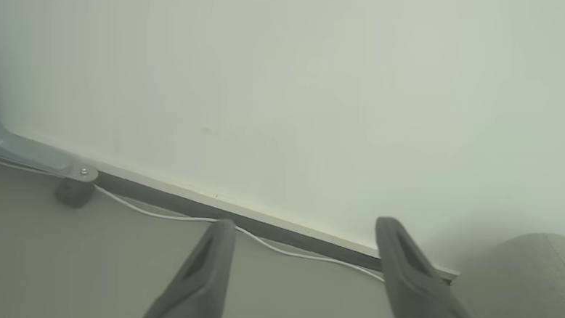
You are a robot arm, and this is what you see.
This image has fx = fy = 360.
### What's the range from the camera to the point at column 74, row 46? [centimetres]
62 cm

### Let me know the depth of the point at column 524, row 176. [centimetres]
68 cm

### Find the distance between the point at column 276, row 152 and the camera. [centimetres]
70 cm

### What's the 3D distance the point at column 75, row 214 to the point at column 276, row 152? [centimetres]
40 cm

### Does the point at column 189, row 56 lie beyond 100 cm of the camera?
no

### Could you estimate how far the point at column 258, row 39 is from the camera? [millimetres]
587 mm

